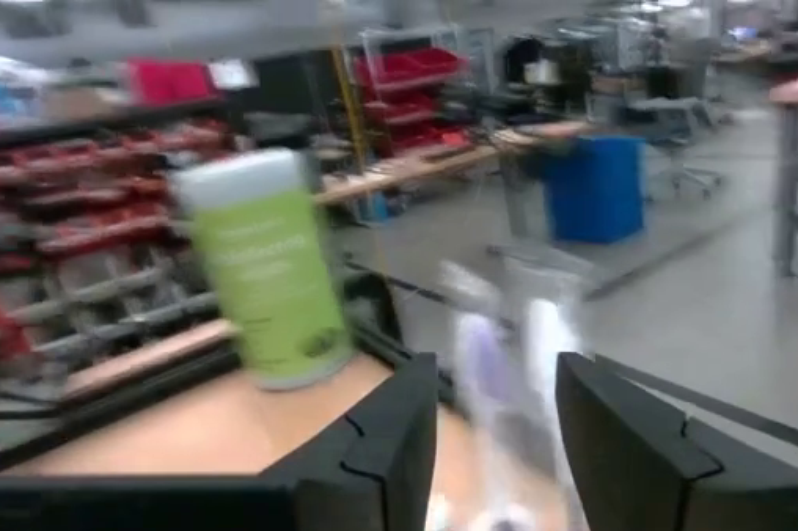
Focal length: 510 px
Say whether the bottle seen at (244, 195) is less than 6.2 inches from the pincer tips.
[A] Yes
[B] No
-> [B] No
